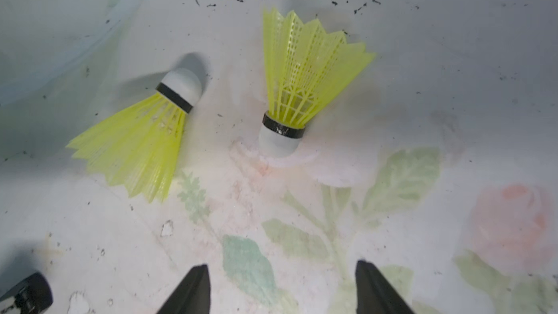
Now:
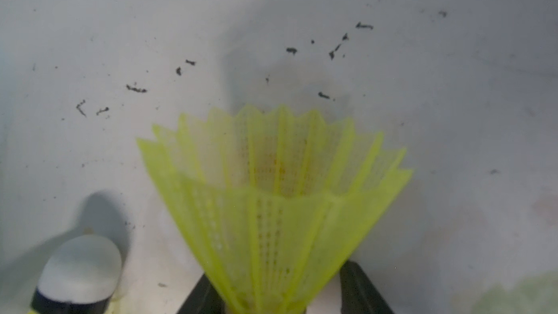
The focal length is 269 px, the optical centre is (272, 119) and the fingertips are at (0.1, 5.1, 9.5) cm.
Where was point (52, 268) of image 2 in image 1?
[171, 76]
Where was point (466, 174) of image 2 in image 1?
[405, 90]
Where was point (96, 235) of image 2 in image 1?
[193, 72]
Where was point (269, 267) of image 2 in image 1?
[307, 68]
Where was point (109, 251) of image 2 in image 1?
[198, 83]
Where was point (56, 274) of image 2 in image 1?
[174, 78]
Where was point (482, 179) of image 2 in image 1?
[411, 95]
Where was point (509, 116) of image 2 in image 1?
[433, 67]
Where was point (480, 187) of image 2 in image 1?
[409, 98]
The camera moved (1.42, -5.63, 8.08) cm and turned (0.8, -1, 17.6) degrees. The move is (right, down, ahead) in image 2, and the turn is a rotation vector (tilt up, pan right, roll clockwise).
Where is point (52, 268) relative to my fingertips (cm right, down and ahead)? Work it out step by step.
In image 1: (171, 76)
Lens distortion: small, but non-square pixels can throw off triangulation
Depth ≈ 10.4 cm
Right of the camera ≈ -8.6 cm
Down from the camera ≈ 5.4 cm
Offset = (right, down, depth) - fingertips = (-8.6, 5.4, 10.4) - (0.1, 5.1, 9.5) = (-8.7, 0.3, 0.9) cm
Between the fingers? no
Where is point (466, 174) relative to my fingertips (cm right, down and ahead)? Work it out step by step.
In image 1: (405, 90)
Lens distortion: small
Corrected for the turn = (405, 90) rotated by (-0.8, 1, -17.6) degrees = (396, 54)
Shift in y = 54 - 174 = -120 px
Pixels from centre = 54 - 119 = -65 px
Depth = (focal length × move down - pixels from centre × move ahead) / shift = (269 × (-5.63) - (-65) × 8.08) / (-120) = (-1514.47 - (-525.2)) / (-120) = -989.27 / (-120) = 8.2 cm
Right of the camera = (x - centre x) × depth / focal length = (466 - 272) × 8.2 / 269 = 5.9 cm
Down from the camera = (y - centre y) × depth / focal length = (174 - 119) × 8.2 / 269 = 1.7 cm
Offset = (right, down, depth) - fingertips = (5.9, 1.7, 8.2) - (0.1, 5.1, 9.5) = (5.8, -3.4, -1.3) cm
Between the fingers? no
